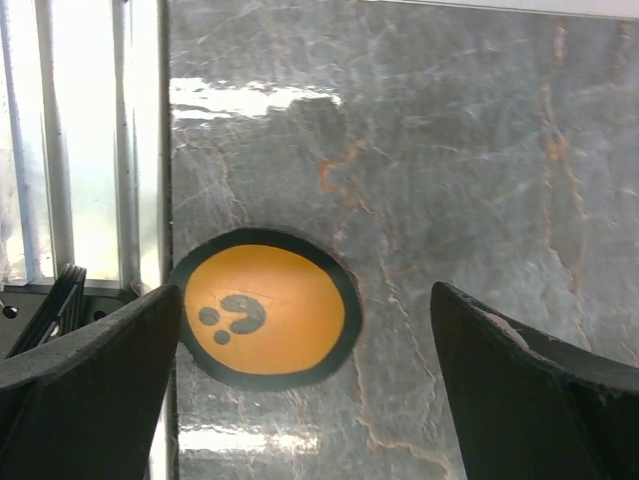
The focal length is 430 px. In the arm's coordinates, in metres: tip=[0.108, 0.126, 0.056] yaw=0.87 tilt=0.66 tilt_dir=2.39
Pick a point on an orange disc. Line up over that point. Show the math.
Orange disc: at (264, 311)
Spot straight below the gripper: (300, 259)
Error right in the picture ≈ -0.018 m
Error up in the picture ≈ -0.025 m
Picture right, in the arm's axes = (cos(yaw), sin(yaw)) = (cos(0.87), sin(0.87)) = (0.645, 0.764)
Picture up, in the arm's axes = (-sin(yaw), cos(yaw)) = (-0.764, 0.645)
Move = error right · picture right + error up · picture up = -0.018 · (0.645, 0.764) + (-0.025) · (-0.764, 0.645) = (0.007, -0.030) m
Target = tip + move = (0.108, 0.126) + (0.007, -0.030) = (0.115, 0.096) m
Length of the move = √(0.007² + (-0.030)²) = 0.031 m
Lined up before the move (within 0.02 m)? 0.031 ≥ 0.02, so no
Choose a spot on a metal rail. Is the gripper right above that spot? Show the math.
Metal rail: at (30, 150)
Spot straight below the gripper: (300, 259)
Error right in the picture ≈ -0.113 m
Error up in the picture ≈ 0.050 m
Picture right, in the arm's axes = (cos(yaw), sin(yaw)) = (cos(0.87), sin(0.87)) = (0.645, 0.764)
Picture up, in the arm's axes = (-sin(yaw), cos(yaw)) = (-0.764, 0.645)
Move = error right · picture right + error up · picture up = -0.113 · (0.645, 0.764) + 0.050 · (-0.764, 0.645) = (-0.111, -0.054) m
Target = tip + move = (0.108, 0.126) + (-0.111, -0.054) = (-0.003, 0.072) m
Length of the move = √((-0.111)² + (-0.054)²) = 0.123 m
Lined up (within 0.02 m)? 0.123 ≥ 0.02, so no
